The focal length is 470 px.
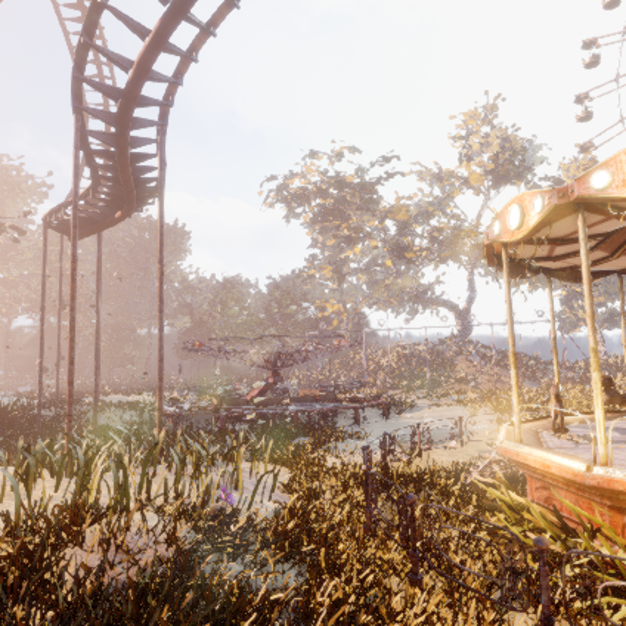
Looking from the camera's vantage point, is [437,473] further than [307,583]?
Yes

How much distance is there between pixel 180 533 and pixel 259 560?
1087mm

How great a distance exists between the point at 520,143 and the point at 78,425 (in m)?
54.3

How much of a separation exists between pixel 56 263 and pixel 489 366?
2827 inches

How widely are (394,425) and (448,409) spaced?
5739 mm

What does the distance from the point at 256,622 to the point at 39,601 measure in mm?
2040

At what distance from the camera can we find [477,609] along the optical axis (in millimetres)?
5442

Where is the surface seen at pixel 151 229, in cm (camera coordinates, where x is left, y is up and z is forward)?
(2641, 1376, 7997)

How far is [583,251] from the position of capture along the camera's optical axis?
5.88 m

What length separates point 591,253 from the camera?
28.6 ft

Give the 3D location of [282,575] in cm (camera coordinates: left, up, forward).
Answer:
(39, -356, 644)

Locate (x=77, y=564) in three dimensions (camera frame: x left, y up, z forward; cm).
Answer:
(255, -275, 534)

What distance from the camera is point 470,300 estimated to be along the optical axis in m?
58.2

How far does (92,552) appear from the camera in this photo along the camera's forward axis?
554 centimetres

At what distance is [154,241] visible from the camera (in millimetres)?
78336

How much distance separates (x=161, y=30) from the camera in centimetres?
1025

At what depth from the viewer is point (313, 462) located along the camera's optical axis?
39.6 feet

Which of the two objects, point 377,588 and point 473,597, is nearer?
point 473,597

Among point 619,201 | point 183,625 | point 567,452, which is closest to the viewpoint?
point 183,625

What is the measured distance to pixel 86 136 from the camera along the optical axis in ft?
45.7

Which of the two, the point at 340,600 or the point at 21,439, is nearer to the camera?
the point at 340,600

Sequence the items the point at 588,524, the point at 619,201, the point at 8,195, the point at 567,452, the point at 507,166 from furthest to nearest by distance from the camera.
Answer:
the point at 8,195 → the point at 507,166 → the point at 567,452 → the point at 588,524 → the point at 619,201

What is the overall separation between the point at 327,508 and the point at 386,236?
50.3m
